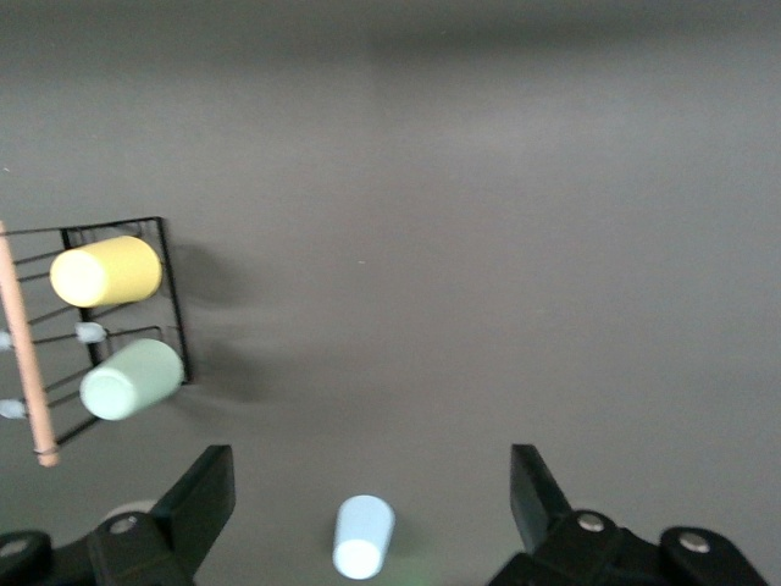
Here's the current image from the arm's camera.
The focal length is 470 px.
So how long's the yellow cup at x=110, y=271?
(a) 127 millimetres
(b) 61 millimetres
(a) 127 millimetres
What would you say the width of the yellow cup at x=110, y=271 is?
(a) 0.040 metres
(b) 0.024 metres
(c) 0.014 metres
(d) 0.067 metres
(d) 0.067 metres
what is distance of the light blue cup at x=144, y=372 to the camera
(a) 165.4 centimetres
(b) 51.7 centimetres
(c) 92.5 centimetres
(b) 51.7 centimetres
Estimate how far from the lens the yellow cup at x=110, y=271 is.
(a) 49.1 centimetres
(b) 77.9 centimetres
(a) 49.1 centimetres
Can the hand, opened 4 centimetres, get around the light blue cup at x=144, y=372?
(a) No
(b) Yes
(a) No
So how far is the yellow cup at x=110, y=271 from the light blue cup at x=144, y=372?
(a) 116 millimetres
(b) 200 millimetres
(a) 116 millimetres
